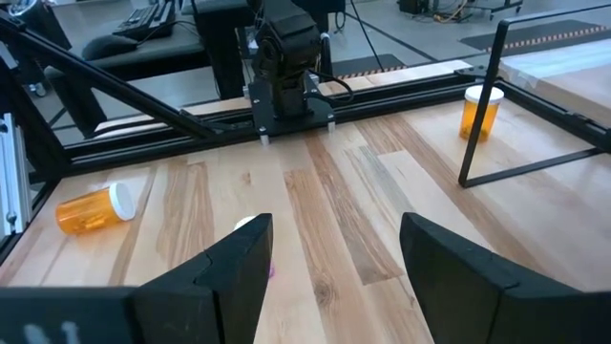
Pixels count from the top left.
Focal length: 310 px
Give the distance from the end effector fingertips to the orange bottle near x=102, y=208. (in meters) A rough figure will do. Tell me briefly.

The straight-line distance between the gripper tips and the orange bottle near x=102, y=208 is 0.34 m.

Give the distance from the end effector fingertips to the white cap near x=124, y=208. (in meters) A rough figure will do. Tell me briefly.

The straight-line distance between the gripper tips and the white cap near x=124, y=208 is 0.34 m.

